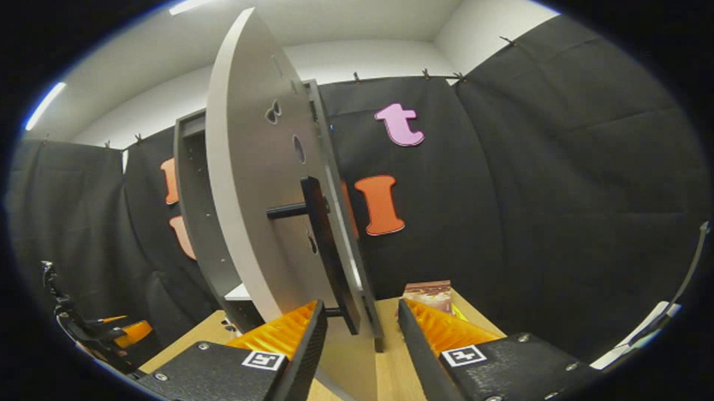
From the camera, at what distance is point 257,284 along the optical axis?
0.370ft

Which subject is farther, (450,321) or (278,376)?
(450,321)

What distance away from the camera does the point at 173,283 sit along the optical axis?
2.557ft

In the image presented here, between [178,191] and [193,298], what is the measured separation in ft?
2.718

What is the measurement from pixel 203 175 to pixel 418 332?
0.708 metres

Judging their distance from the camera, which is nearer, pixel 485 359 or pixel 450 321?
pixel 485 359

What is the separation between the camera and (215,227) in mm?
587

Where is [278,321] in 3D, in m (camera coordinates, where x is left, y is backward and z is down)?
(0.044, -0.102, 0.075)

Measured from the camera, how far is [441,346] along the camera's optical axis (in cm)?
7.4

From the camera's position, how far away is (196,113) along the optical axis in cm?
46.6

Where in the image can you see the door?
(249, 199)

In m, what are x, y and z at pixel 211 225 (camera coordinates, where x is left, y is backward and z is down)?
(0.438, -0.570, 0.073)

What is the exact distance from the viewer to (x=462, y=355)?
2.27 inches

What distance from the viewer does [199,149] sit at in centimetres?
54.9

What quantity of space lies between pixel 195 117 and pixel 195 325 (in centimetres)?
120.1

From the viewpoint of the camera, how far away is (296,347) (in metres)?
0.077

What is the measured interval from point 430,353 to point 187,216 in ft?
2.028
